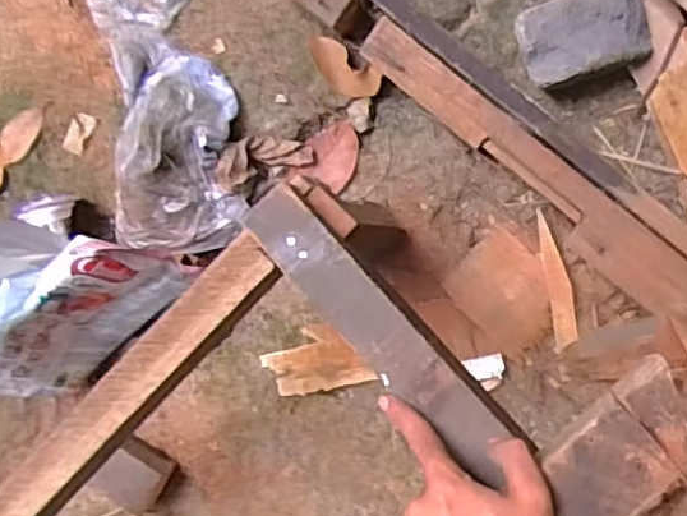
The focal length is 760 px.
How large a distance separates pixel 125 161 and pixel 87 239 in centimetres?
10.5

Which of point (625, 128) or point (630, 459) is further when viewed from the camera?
point (625, 128)

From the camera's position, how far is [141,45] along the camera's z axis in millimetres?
822

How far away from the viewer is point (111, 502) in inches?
33.98

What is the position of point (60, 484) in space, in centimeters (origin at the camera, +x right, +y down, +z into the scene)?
(-21.6, 17.7, 61.3)

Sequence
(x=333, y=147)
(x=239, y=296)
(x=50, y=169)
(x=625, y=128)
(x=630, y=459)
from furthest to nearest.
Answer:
1. (x=50, y=169)
2. (x=333, y=147)
3. (x=625, y=128)
4. (x=239, y=296)
5. (x=630, y=459)

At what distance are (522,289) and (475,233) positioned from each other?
8.1cm

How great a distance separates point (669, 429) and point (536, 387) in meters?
0.34

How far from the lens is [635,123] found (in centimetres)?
73.2

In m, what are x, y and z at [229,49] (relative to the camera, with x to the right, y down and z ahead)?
(-0.117, -0.222, 0.841)

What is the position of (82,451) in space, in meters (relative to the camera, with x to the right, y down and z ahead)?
(-0.198, 0.151, 0.608)

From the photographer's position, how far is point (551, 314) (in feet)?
2.48

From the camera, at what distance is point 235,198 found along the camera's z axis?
0.83 metres

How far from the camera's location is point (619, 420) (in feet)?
1.43

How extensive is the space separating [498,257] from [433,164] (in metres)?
0.12

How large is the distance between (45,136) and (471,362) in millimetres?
537

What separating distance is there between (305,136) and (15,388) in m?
0.39

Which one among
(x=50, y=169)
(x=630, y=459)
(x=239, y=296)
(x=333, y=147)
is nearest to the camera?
(x=630, y=459)

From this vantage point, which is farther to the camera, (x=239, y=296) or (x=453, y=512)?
(x=239, y=296)

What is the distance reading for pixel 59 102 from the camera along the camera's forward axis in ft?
2.92

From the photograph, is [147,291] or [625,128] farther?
[147,291]

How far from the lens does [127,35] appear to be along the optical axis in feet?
2.70

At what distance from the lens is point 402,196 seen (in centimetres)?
79.5
